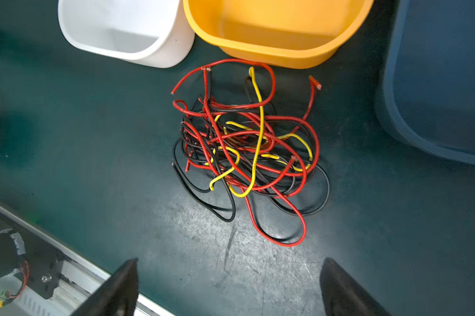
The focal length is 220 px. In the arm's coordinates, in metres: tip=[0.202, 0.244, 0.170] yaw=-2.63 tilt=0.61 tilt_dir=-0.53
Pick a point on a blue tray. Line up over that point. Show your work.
Blue tray: pixel (452, 97)
Going straight down, the gripper lands at: (272, 203)
Gap right in the image ≈ 0.161 m
Gap up in the image ≈ 0.098 m
Image right, in the arm's axes = (cos(yaw), sin(yaw)) = (cos(-2.63), sin(-2.63)) = (-0.872, -0.490)
Image up, in the arm's axes = (-sin(yaw), cos(yaw)) = (0.490, -0.872)
Move = gap right * image right + gap up * image up = 0.161 * (-0.872, -0.490) + 0.098 * (0.490, -0.872) = (-0.092, -0.164) m
New position = tip + move = (0.202, 0.244) + (-0.092, -0.164) = (0.110, 0.080) m
Distance to move = sqrt((-0.092)^2 + (-0.164)^2) = 0.188 m
Lined up already (within 0.02 m)? 0.188 >= 0.02, so no
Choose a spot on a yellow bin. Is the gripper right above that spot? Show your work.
Yellow bin: pixel (278, 12)
Going straight down, the gripper lands at: (272, 203)
Gap right in the image ≈ 0.008 m
Gap up in the image ≈ 0.200 m
Image right, in the arm's axes = (cos(yaw), sin(yaw)) = (cos(-2.63), sin(-2.63)) = (-0.872, -0.490)
Image up, in the arm's axes = (-sin(yaw), cos(yaw)) = (0.490, -0.872)
Move = gap right * image right + gap up * image up = 0.008 * (-0.872, -0.490) + 0.200 * (0.490, -0.872) = (0.091, -0.178) m
New position = tip + move = (0.202, 0.244) + (0.091, -0.178) = (0.293, 0.066) m
Distance to move = sqrt(0.091^2 + (-0.178)^2) = 0.200 m
Lined up (within 0.02 m)? 0.200 >= 0.02, so no
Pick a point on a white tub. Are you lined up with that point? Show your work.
White tub: pixel (120, 12)
Going straight down, the gripper lands at: (272, 203)
Gap right in the image ≈ -0.212 m
Gap up in the image ≈ 0.242 m
Image right, in the arm's axes = (cos(yaw), sin(yaw)) = (cos(-2.63), sin(-2.63)) = (-0.872, -0.490)
Image up, in the arm's axes = (-sin(yaw), cos(yaw)) = (0.490, -0.872)
Move = gap right * image right + gap up * image up = -0.212 * (-0.872, -0.490) + 0.242 * (0.490, -0.872) = (0.303, -0.107) m
New position = tip + move = (0.202, 0.244) + (0.303, -0.107) = (0.505, 0.137) m
Distance to move = sqrt(0.303^2 + (-0.107)^2) = 0.321 m
Lined up (within 0.02 m)? 0.321 >= 0.02, so no
